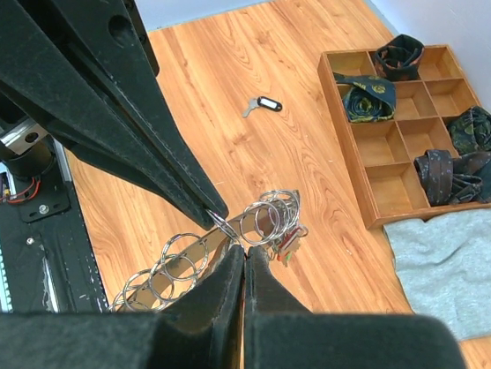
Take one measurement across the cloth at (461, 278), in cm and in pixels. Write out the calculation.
Real size ≈ 17.7 cm
Edges: (444, 215), (477, 336)
Size in pixels = √((477 − 444)² + (336 − 215)²) = 125 px
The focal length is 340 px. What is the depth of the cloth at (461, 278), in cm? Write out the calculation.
Depth = focal length × real size / size in pixels = 340 × 17.7 / 125 = 48.1 cm
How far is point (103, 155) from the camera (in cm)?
15.6
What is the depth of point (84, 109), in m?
0.110
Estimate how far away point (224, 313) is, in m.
0.077
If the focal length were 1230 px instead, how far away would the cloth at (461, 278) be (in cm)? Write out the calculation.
Depth = focal length × real size / size in pixels = 1230 × 17.7 / 125 = 174.2 cm
